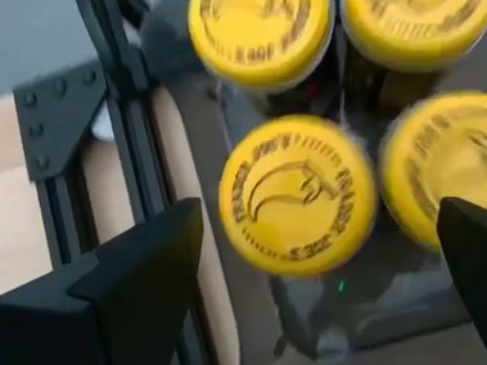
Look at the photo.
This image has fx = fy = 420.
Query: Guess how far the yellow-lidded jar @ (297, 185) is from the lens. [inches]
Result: It's 4.8 in away.
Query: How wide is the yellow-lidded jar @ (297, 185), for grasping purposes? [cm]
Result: 4.6 cm, roughly.
